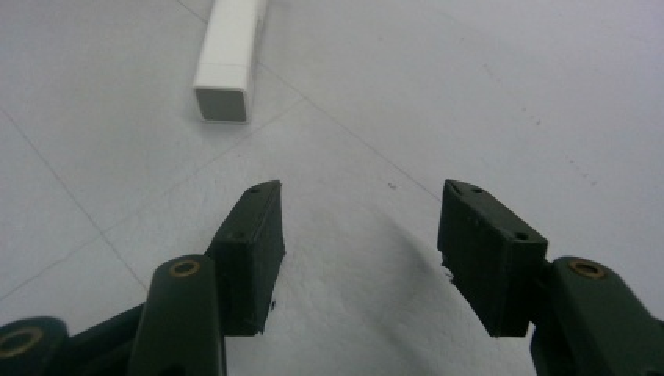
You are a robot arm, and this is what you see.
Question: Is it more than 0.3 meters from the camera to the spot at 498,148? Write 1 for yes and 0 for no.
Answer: 0

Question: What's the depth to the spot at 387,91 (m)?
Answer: It's about 0.157 meters away.

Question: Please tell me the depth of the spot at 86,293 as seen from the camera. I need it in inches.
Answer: The camera is 3.9 inches from the spot at 86,293.

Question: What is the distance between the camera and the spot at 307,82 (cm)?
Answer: I'd estimate 15.5 centimeters.

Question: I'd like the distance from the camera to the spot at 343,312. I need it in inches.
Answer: Looks like 4.1 inches.

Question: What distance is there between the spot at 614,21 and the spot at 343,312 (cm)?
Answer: Roughly 25.0 centimeters in a straight line.

